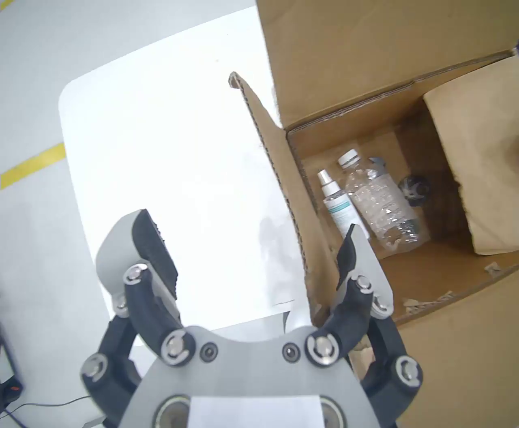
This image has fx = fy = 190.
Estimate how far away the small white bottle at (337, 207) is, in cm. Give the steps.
Real size ≈ 3.8 cm
Edge pixels: (329, 213), (350, 201)
Size in pixels = √((350 − 329)² + (213 − 201)²) = 24 px
Depth = focal length × real size / size in pixels = 190 × 3.8 / 24 = 30.1 cm
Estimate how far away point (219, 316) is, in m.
0.345
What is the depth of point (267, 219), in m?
0.355
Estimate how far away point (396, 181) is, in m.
0.320
